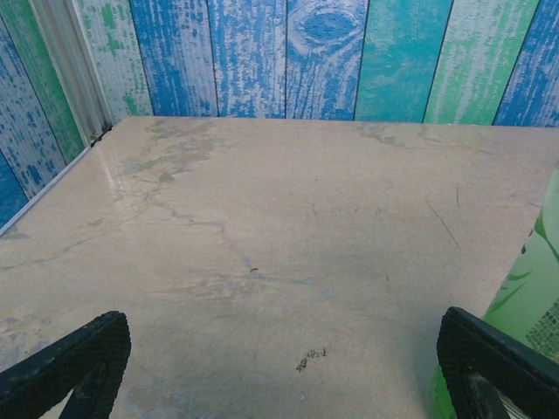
Pixel 112,362 sits 9 cm from the camera.
Along the camera's viewing axis, pixel 9,231 is 29 cm out.
Pixel 472,54 and pixel 376,26 sit about 13 cm from each other.
The segment joining pixel 517,126 and pixel 217,37 has a length of 42 cm.
Pixel 217,37 sits 43 cm from the camera.
The Euclidean distance from pixel 20,47 to pixel 9,231 measures 22 cm.
When pixel 517,126 and pixel 20,47 are compared by camera distance, the farther is pixel 517,126.
Pixel 472,54 sits 42 cm from the camera.
